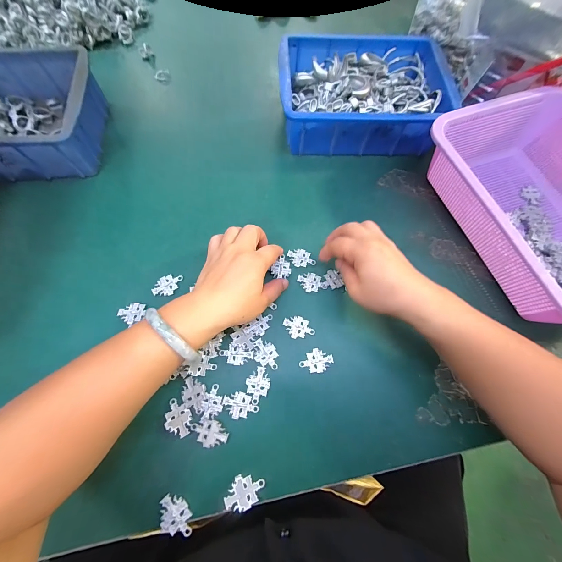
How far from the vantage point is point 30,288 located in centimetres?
30.3

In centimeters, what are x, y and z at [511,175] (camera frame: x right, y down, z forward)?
(35.8, -16.4, 39.5)

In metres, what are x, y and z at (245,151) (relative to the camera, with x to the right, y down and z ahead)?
(-0.057, -0.204, 0.400)

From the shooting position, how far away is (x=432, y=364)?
297 millimetres

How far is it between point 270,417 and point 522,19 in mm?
573

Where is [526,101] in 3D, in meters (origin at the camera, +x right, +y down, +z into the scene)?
(0.333, -0.244, 0.346)

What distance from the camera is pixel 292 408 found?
273mm

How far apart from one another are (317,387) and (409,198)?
0.971 ft

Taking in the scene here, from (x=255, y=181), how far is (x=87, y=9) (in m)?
0.438

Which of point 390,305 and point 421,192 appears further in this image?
point 421,192

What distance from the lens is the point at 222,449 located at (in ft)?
0.842

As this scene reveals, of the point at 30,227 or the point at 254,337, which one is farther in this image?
the point at 30,227

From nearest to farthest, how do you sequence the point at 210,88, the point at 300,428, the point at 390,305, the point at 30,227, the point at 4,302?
the point at 390,305 < the point at 300,428 < the point at 4,302 < the point at 30,227 < the point at 210,88

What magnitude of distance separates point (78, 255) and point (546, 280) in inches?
20.49

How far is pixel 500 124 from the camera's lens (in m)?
0.364

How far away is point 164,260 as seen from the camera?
1.084 feet

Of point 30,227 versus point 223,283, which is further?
point 30,227

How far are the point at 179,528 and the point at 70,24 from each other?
2.455ft

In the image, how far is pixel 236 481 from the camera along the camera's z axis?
246 millimetres

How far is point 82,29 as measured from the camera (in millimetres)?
447

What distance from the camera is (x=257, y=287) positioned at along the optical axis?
263mm

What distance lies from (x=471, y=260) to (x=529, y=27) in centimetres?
29.4

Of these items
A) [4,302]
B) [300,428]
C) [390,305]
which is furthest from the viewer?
[4,302]
